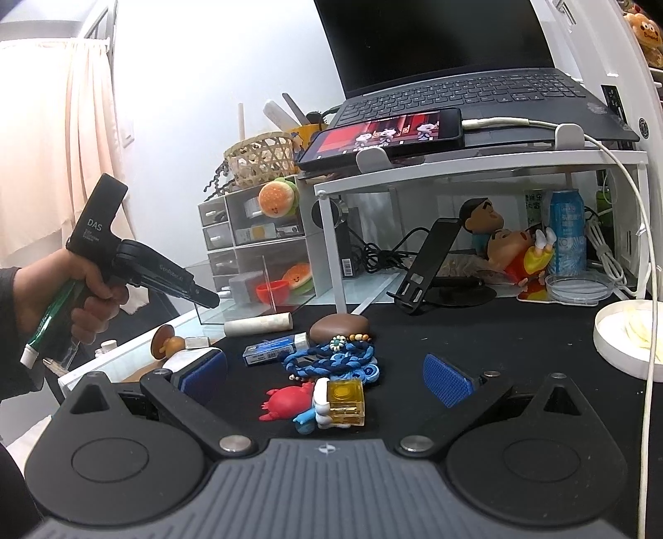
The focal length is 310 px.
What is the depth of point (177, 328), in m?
0.43
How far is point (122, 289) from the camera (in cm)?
26.0
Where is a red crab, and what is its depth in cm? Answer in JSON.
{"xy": [286, 402], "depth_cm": 16.4}
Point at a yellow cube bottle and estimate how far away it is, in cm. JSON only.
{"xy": [346, 404], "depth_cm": 15.9}
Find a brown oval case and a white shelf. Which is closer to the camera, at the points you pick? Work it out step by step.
Brown oval case: pixel (340, 326), depth ≈ 27.0 cm
White shelf: pixel (477, 170), depth ≈ 22.1 cm
Depths: 22.1 < 27.0
Answer: white shelf
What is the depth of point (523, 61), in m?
0.30
